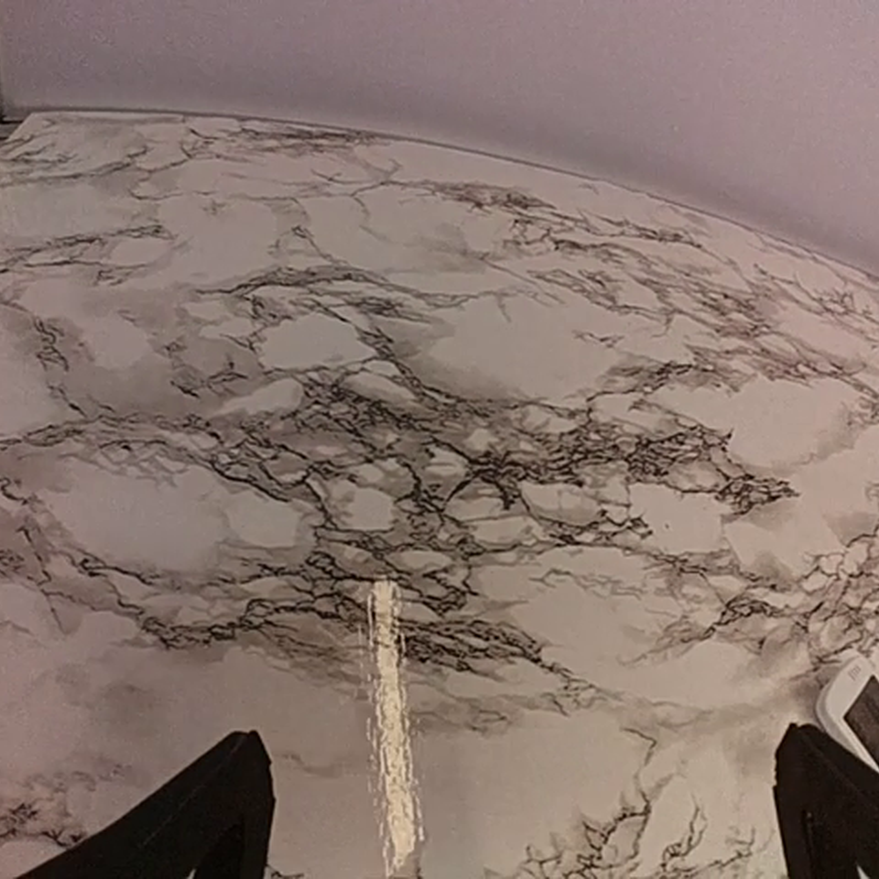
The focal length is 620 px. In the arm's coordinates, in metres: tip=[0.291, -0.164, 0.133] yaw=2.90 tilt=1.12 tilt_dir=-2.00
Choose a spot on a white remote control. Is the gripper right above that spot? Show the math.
White remote control: at (861, 715)
Going straight down, the gripper lands at: (395, 818)
Error right in the picture ≈ 0.213 m
Error up in the picture ≈ 0.037 m
Picture right, in the arm's axes = (cos(yaw), sin(yaw)) = (cos(2.90), sin(2.90)) = (-0.971, 0.239)
Picture up, in the arm's axes = (-sin(yaw), cos(yaw)) = (-0.239, -0.971)
Move = error right × picture right + error up × picture up = 0.213 × (-0.971, 0.239) + 0.037 × (-0.239, -0.971) = (-0.216, 0.015) m
Target = tip + move = (0.291, -0.164) + (-0.216, 0.015) = (0.075, -0.149) m
Length of the move = √((-0.216)² + 0.015²) = 0.217 m
Lined up (within 0.02 m)? 0.217 ≥ 0.02, so no
